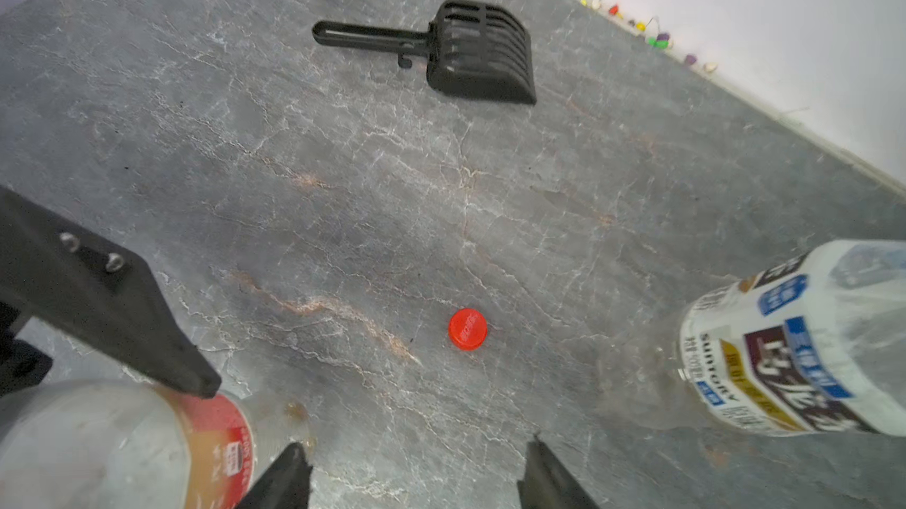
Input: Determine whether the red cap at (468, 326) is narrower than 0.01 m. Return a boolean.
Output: false
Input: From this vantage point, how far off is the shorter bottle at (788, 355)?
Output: Close to 0.134 m.
